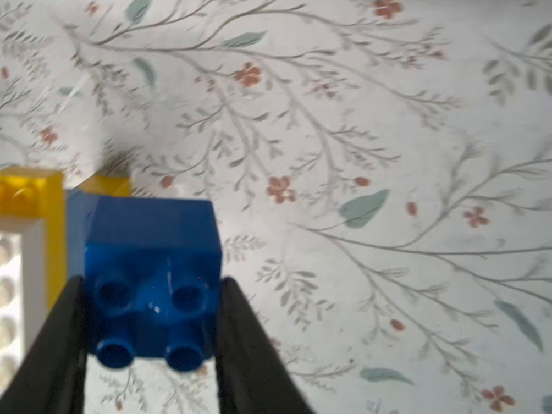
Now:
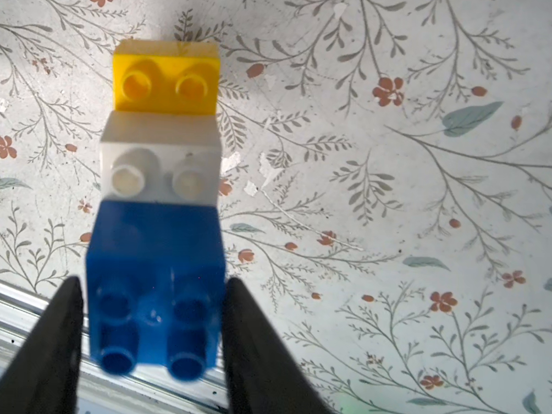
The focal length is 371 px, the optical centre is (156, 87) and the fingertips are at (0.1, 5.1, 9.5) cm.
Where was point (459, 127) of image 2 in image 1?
[358, 218]
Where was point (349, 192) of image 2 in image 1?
[278, 292]
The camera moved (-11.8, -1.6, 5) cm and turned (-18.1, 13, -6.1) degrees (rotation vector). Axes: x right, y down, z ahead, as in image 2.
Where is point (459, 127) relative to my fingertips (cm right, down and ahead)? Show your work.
Match in image 1: (358, 218)
Lens distortion: small
Without the rotation = (358, 218) rotated by (18.1, -13, 6.1) degrees = (244, 104)
Parallax in x = 244 - 459 = -215 px
Pixels from centre = 244 - 156 = 88 px
Depth = (focal length * move right - pixels from centre * move ahead) / parallax = (371 * (-11.8) - 88 * 5) / (-215) = (-4377.8 - 440) / (-215) = -4817.8 / (-215) = 22.4 cm
Right of the camera: about 18.5 cm
Down from the camera: about 2.3 cm
Offset = (right, down, depth) - fingertips = (18.5, 2.3, 22.4) - (0.1, 5.1, 9.5) = (18.4, -2.8, 12.9) cm
Between the fingers? no
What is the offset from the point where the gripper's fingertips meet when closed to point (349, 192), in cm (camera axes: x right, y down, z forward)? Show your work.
Match in image 1: (278, 292)
Lens distortion: small
Without the rotation = (278, 292) rotated by (18.1, -13, 6.1) degrees = (168, 159)
Parallax in x = 168 - 349 = -181 px
Pixels from centre = 168 - 156 = 12 px
Depth = (focal length * move right - pixels from centre * move ahead) / parallax = (371 * (-11.8) - 12 * 5) / (-181) = (-4377.8 - 60) / (-181) = -4437.8 / (-181) = 24.5 cm
Right of the camera: about 12.9 cm
Down from the camera: about 6.5 cm
Offset = (right, down, depth) - fingertips = (12.9, 6.5, 24.5) - (0.1, 5.1, 9.5) = (12.8, 1.4, 15.0) cm
Between the fingers? no
